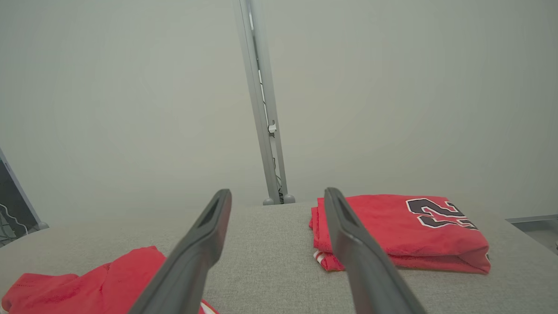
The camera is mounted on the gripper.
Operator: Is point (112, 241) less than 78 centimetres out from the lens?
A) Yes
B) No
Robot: A)
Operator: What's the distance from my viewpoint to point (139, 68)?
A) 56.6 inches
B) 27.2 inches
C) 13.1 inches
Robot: B)
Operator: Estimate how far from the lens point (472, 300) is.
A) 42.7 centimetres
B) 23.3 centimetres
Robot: B)
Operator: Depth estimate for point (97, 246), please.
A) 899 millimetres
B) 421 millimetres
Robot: B)
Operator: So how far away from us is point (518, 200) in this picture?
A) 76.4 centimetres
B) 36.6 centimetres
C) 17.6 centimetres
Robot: A)
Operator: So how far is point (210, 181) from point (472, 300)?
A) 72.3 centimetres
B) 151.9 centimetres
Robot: A)
